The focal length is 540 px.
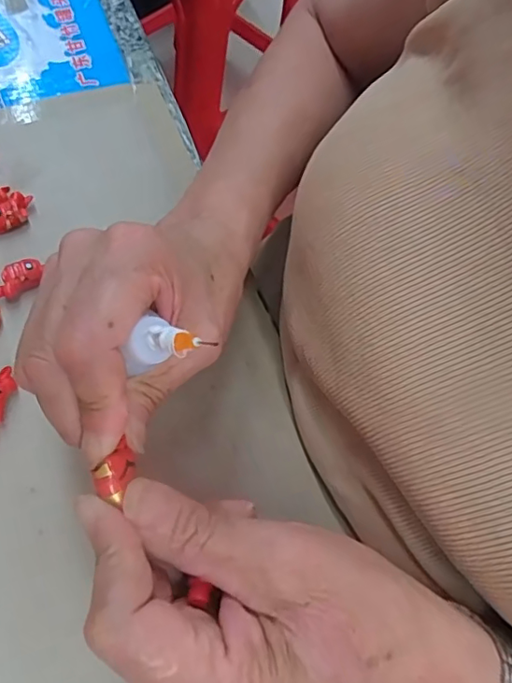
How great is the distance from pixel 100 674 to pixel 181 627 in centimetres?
11.5

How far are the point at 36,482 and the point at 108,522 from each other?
10.9cm

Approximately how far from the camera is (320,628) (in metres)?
0.167

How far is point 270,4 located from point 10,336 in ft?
3.581

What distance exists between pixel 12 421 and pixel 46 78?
260 millimetres

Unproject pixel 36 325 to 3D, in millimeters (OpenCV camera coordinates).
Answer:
(-80, -6, 179)

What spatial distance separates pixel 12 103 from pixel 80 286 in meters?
0.261

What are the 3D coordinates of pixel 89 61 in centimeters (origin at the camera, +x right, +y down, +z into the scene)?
(-13.2, -21.5, 38.1)

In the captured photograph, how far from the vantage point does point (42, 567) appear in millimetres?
246

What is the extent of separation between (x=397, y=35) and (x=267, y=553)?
0.844 ft

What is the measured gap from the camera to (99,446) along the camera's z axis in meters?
0.177

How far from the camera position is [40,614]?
239 mm

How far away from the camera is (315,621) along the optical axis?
0.548 ft

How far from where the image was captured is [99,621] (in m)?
0.150

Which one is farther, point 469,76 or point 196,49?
point 196,49

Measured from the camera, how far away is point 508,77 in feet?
0.648

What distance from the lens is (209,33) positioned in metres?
1.027

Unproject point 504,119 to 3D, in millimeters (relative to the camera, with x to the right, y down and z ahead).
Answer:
(80, -77, 200)

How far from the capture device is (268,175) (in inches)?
11.27
